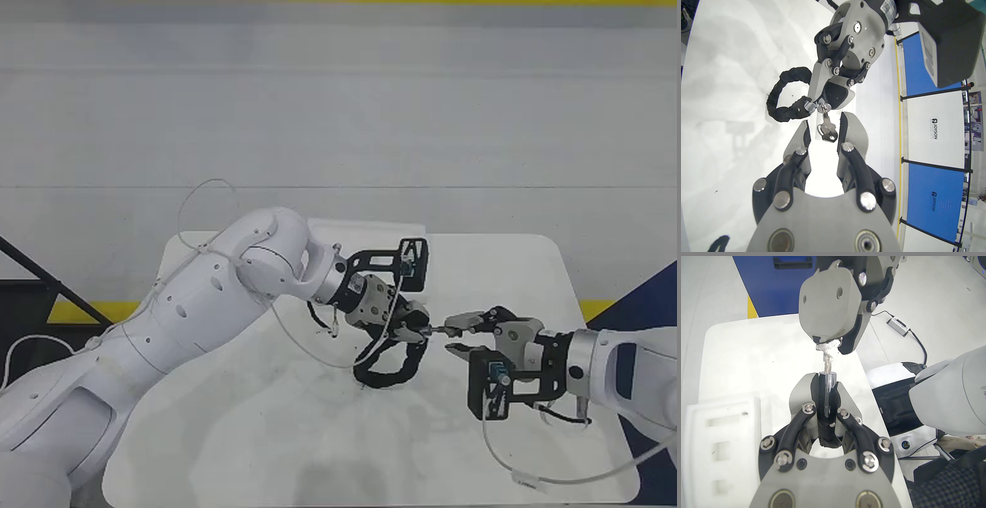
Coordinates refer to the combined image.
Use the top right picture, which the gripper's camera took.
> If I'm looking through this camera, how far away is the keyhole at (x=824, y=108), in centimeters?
About 14.4 centimeters.
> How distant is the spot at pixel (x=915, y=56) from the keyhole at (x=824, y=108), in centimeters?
About 331.3 centimeters.
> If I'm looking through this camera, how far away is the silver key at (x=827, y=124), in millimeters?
About 130 millimeters.
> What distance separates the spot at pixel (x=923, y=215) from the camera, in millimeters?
About 2208 millimeters.
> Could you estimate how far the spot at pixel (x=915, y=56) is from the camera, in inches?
About 94.1 inches.
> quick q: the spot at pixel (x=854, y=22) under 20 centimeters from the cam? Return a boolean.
True
